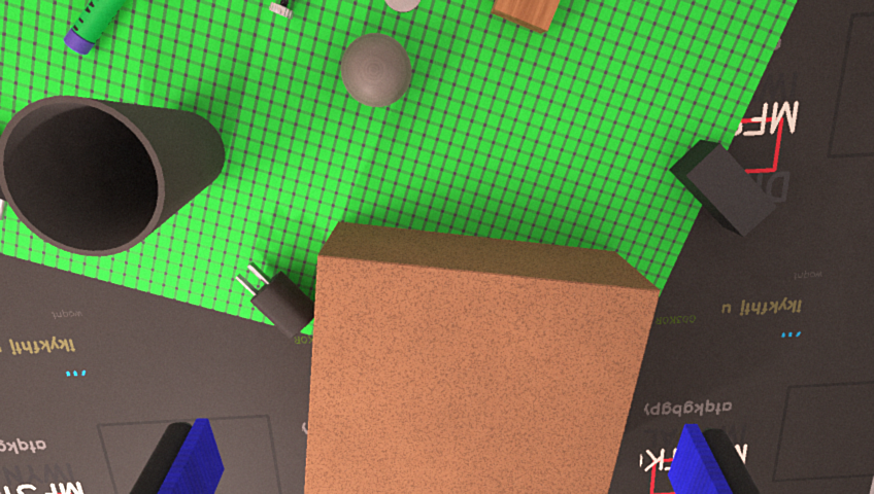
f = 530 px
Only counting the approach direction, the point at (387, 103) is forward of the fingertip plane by 0.249 meters.
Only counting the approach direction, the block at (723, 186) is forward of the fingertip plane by 0.250 meters.
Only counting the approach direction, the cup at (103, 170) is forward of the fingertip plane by 0.216 meters.
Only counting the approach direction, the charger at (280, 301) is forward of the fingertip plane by 0.218 meters.
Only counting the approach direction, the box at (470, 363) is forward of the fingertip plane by 0.170 meters.
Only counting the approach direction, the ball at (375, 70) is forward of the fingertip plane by 0.240 meters.
